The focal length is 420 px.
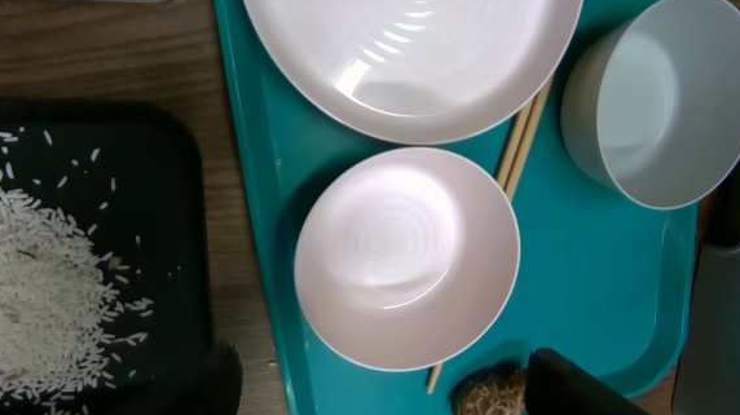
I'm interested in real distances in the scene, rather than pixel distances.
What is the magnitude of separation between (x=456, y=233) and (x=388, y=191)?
50 mm

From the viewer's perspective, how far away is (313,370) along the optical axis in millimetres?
264

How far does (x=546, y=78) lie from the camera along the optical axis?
0.234 m

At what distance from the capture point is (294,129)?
23.2 cm

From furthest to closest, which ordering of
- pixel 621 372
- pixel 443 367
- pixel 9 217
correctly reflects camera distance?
pixel 621 372 > pixel 443 367 > pixel 9 217

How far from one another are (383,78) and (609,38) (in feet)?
0.426

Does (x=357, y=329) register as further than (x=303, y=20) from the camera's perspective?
Yes

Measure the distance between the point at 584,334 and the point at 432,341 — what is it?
0.478ft

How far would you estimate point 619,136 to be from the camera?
275mm

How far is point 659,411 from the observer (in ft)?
1.143

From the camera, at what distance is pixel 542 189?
0.274 meters

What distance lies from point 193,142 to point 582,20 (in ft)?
0.789

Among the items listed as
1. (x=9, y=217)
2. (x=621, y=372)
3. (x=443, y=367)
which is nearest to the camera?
(x=9, y=217)

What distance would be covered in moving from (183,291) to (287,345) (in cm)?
6.6

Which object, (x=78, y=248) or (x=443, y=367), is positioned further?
(x=443, y=367)

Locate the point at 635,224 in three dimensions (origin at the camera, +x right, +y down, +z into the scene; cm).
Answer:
(19.4, 1.2, 29.7)

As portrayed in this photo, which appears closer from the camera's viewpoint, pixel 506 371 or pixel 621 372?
pixel 506 371

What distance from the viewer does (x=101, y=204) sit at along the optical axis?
0.218 meters

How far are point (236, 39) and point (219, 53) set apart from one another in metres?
0.016

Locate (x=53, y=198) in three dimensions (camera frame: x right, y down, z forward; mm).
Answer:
(-157, -4, 212)

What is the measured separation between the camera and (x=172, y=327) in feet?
0.784

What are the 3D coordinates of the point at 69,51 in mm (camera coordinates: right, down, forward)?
(-142, -74, 204)

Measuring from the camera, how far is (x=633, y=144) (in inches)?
11.00
